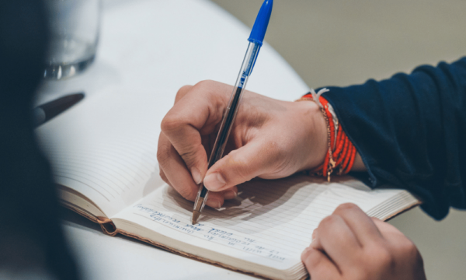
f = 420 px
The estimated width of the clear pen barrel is 0.6cm.
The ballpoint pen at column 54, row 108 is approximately 1.0cm in width.
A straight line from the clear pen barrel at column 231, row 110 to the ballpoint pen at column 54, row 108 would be 13.5cm long.
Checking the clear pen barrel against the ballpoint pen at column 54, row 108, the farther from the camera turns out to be the ballpoint pen.
